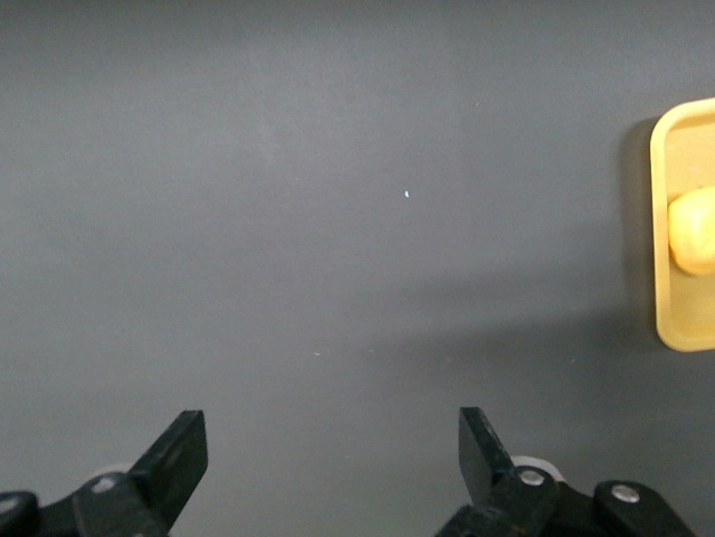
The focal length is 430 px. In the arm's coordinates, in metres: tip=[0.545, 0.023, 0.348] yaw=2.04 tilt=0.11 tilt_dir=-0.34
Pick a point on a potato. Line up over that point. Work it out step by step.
Potato: at (695, 229)
Going straight down, the gripper lands at: (375, 278)
Gap right in the picture ≈ 0.323 m
Gap up in the picture ≈ 0.055 m
Picture right, in the arm's axes = (cos(yaw), sin(yaw)) = (cos(2.04), sin(2.04)) = (-0.452, 0.892)
Picture up, in the arm's axes = (-sin(yaw), cos(yaw)) = (-0.892, -0.452)
Move = gap right * picture right + gap up * picture up = 0.323 * (-0.452, 0.892) + 0.055 * (-0.892, -0.452) = (-0.195, 0.263) m
Goal = tip + move = (0.545, 0.023) + (-0.195, 0.263) = (0.350, 0.286) m
Distance to move = sqrt((-0.195)^2 + 0.263^2) = 0.327 m
Lined up to begin with (within 0.02 m)? 0.327 >= 0.02, so no
